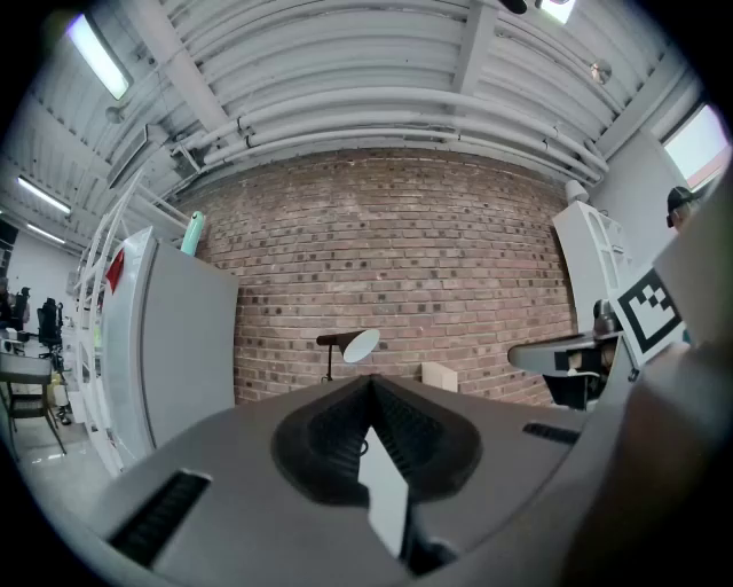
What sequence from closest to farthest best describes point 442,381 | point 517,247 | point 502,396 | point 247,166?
point 442,381 → point 502,396 → point 517,247 → point 247,166

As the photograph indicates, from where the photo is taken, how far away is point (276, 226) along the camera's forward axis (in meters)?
0.946

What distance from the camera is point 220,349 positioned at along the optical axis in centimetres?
65.1

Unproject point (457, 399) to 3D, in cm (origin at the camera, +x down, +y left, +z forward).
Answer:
(5.0, -4.2, 6.8)

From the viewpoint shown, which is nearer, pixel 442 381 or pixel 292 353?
pixel 442 381

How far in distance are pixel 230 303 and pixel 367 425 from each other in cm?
94.5

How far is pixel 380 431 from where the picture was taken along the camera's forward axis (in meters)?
0.092

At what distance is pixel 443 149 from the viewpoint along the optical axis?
1.080 metres

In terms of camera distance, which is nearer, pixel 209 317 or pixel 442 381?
pixel 442 381

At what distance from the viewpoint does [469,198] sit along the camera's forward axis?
0.974m

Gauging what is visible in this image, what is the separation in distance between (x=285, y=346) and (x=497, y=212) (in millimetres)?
1544

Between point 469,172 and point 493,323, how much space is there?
1099 millimetres

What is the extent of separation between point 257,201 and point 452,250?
4.303 feet

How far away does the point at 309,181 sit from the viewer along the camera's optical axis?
1015mm

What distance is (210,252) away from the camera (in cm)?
92.7

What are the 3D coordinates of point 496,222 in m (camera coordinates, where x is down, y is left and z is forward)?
(-0.465, -0.842, 0.935)

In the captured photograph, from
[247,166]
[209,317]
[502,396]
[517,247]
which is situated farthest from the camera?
[247,166]

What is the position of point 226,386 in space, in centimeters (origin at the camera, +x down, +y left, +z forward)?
(45.9, 69.8, 64.7)

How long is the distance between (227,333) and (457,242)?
1319mm

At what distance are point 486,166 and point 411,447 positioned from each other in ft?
5.767

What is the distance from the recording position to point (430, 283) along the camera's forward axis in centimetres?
85.9

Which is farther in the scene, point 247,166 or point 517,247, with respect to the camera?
point 247,166

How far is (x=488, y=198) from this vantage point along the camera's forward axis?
97.7 centimetres
